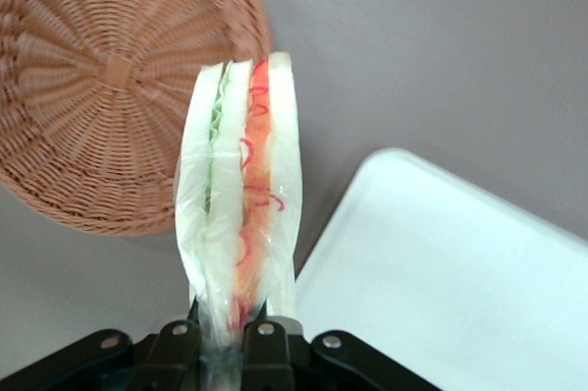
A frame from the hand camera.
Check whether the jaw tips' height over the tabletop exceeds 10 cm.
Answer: yes
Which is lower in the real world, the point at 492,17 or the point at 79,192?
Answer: point at 492,17
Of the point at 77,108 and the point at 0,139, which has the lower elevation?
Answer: point at 77,108
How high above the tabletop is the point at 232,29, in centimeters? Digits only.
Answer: 2.3
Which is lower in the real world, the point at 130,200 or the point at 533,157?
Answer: point at 533,157
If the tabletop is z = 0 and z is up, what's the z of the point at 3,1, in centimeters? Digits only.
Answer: 2.9
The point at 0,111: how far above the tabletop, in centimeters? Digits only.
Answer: 2.9
